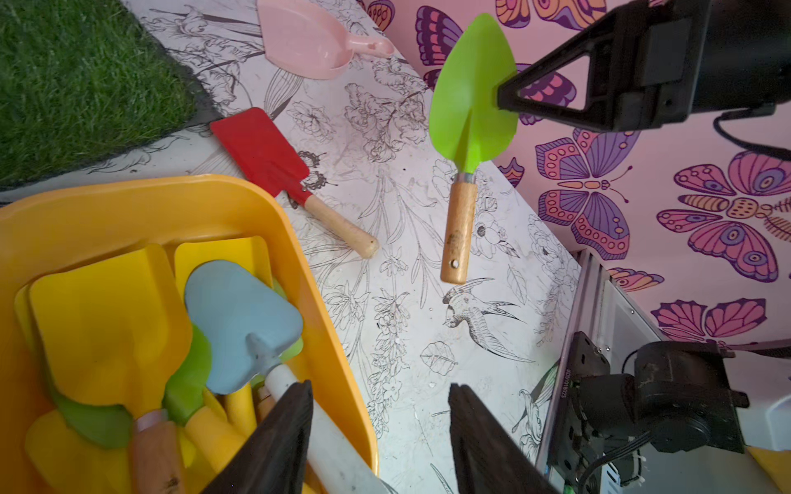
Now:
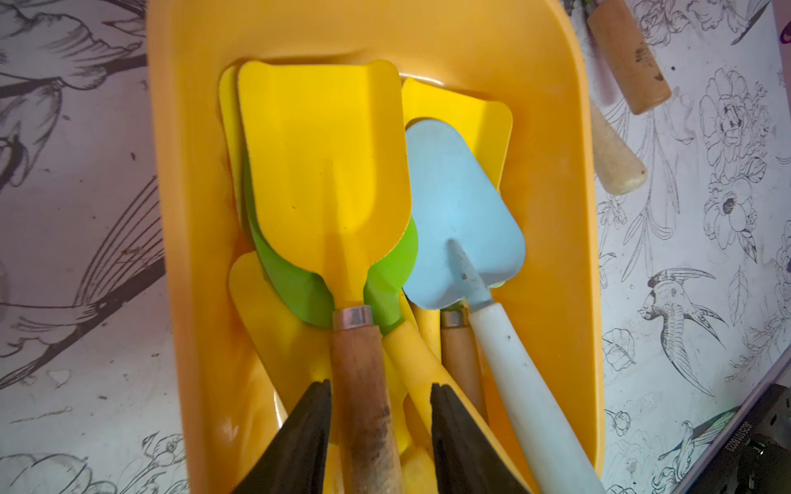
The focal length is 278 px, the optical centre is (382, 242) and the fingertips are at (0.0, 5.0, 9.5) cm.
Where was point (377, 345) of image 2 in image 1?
[165, 435]
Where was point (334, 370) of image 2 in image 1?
[128, 471]
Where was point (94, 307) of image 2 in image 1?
out of view
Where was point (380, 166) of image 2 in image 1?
[169, 307]
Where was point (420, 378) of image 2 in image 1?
[210, 445]
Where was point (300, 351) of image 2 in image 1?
[103, 473]
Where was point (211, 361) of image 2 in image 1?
out of view
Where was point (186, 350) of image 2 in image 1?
out of view
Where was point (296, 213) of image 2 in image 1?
[98, 365]
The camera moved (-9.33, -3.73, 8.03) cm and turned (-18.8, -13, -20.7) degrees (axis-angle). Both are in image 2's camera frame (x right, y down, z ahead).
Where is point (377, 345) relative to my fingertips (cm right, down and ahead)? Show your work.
Match in image 1: (165, 435)
Lens distortion: small
Corrected for the turn = (165, 435) rotated by (18.8, 13, 20.7) degrees = (242, 251)
Disparity in x = 242 − 377 = -135 px
Pixels from centre = 242 − 382 = -140 px
Depth = (focal length × move right − pixels from centre × move ahead) / disparity = (278 × (-9.33) − (-140) × 8.03) / (-135) = (-2593.74 − (-1124.2)) / (-135) = -1469.54 / (-135) = 10.9 cm
Right of the camera ≈ -0.2 cm
Down from the camera ≈ 3.8 cm
Offset = (right, down, depth) − fingertips = (-0.2, 3.8, 10.9) − (0.0, 5.0, 9.5) = (-0.2, -1.2, 1.4) cm
Between the fingers? no
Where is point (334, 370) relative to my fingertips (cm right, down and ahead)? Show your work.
Match in image 1: (128, 471)
Lens distortion: small
Corrected for the turn = (128, 471) rotated by (18.8, 13, 20.7) degrees = (216, 264)
Disparity in x = 216 − 334 = -118 px
Pixels from centre = 216 − 382 = -166 px
Depth = (focal length × move right − pixels from centre × move ahead) / disparity = (278 × (-9.33) − (-166) × 8.03) / (-118) = (-2593.74 − (-1332.98)) / (-118) = -1260.76 / (-118) = 10.7 cm
Right of the camera ≈ -1.9 cm
Down from the camera ≈ 4.6 cm
Offset = (right, down, depth) − fingertips = (-1.9, 4.6, 10.7) − (0.0, 5.0, 9.5) = (-1.9, -0.4, 1.2) cm
Between the fingers? maybe
